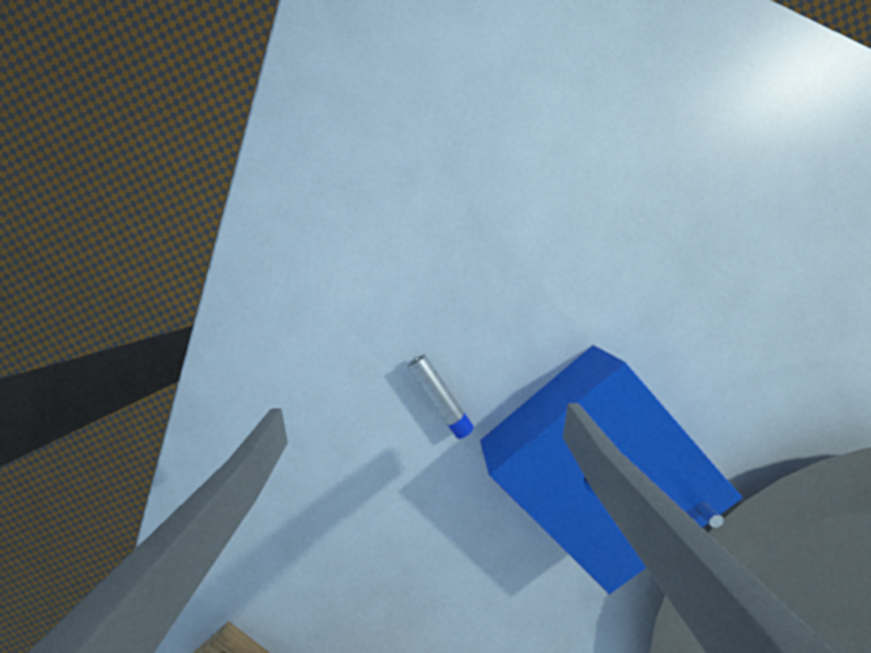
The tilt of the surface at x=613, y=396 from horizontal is 0 deg.
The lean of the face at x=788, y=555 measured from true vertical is 90 deg.
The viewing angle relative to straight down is 11 deg.
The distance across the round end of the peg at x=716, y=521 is 0.6 cm.
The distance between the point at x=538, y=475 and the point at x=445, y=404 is 5.0 cm.
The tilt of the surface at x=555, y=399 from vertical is 0 deg.
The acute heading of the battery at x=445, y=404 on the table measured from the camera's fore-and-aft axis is 31 deg.
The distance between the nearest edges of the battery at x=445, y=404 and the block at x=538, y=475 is 1.0 cm.
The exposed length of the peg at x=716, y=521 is 0.8 cm.
